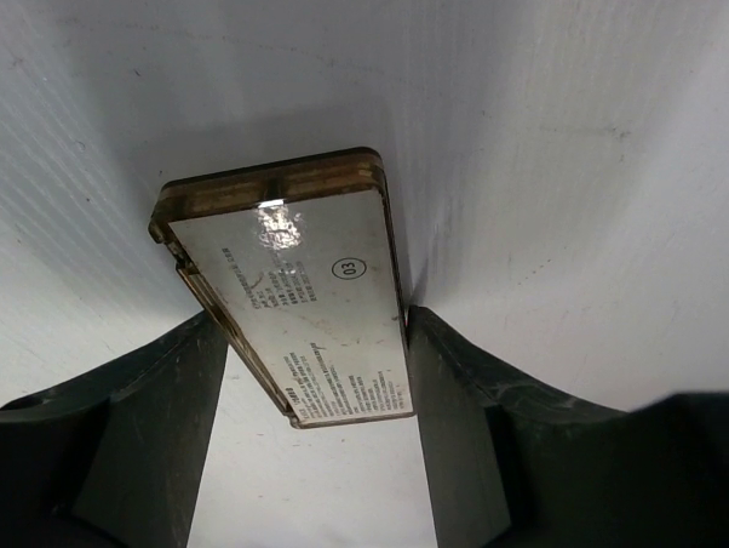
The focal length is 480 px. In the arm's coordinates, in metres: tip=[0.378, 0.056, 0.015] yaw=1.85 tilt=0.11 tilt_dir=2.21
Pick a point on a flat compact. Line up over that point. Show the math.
Flat compact: pixel (304, 294)
Spot straight below the gripper: (315, 315)
Offset right in the image ≈ -0.003 m
Offset up in the image ≈ 0.027 m
Image right, in the arm's axes = (cos(yaw), sin(yaw)) = (cos(1.85), sin(1.85)) = (-0.276, 0.961)
Image up, in the arm's axes = (-sin(yaw), cos(yaw)) = (-0.961, -0.276)
Move = offset right × image right + offset up × image up = -0.003 × (-0.276, 0.961) + 0.027 × (-0.961, -0.276) = (-0.025, -0.010) m
Target = tip + move = (0.378, 0.056) + (-0.025, -0.010) = (0.353, 0.046) m
Length of the move = √((-0.025)² + (-0.010)²) = 0.027 m
Already lined up (within 0.02 m)? 0.027 ≥ 0.02, so no
